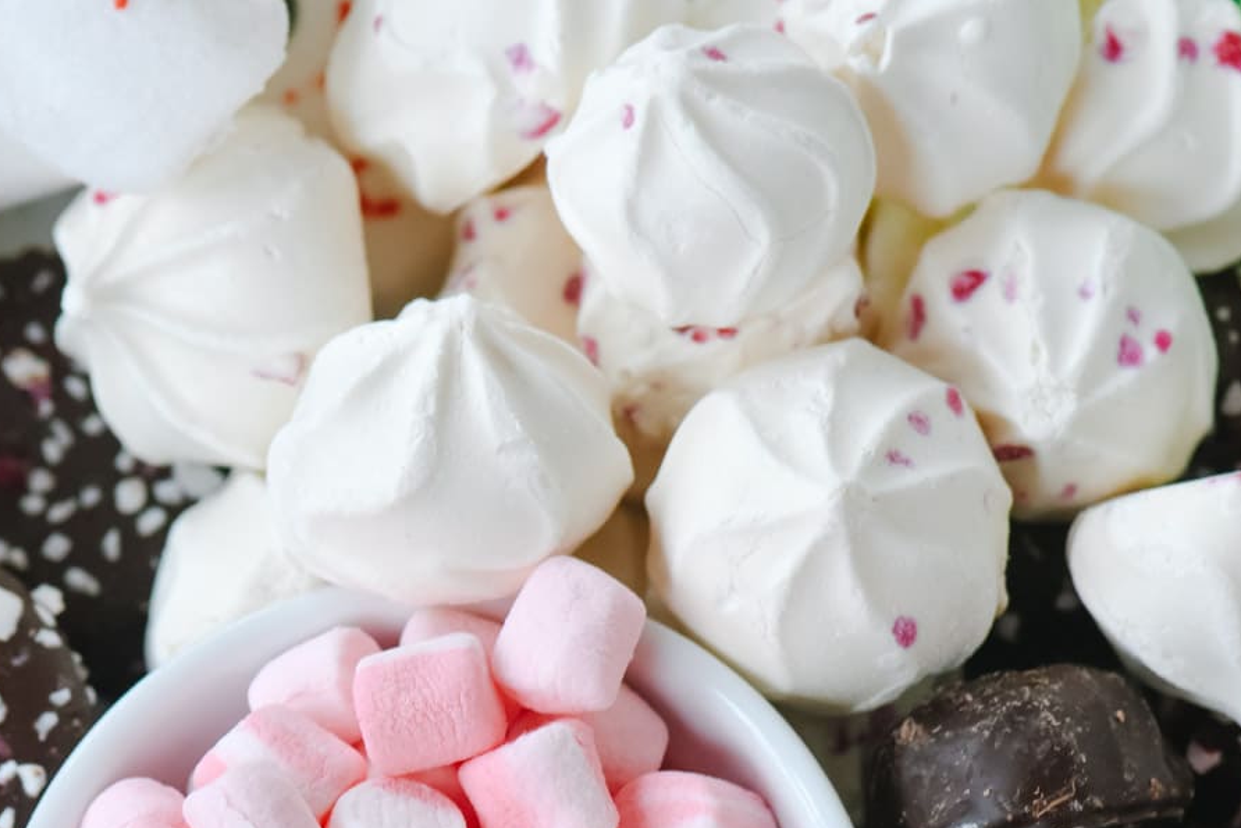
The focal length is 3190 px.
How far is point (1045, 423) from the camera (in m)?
0.302
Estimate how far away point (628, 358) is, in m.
0.307
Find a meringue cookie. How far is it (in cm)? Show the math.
Position in the image: (831, 525)
Edges: (685, 416), (982, 638)
Apparent size = sqrt((982 - 685)**2 + (638 - 416)**2) = 371 px
Actual size ~ 3.4 cm
Distance = focal length * actual size / apparent size = 3190 * 3.4 / 371 = 29.2 cm
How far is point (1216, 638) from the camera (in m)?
0.294
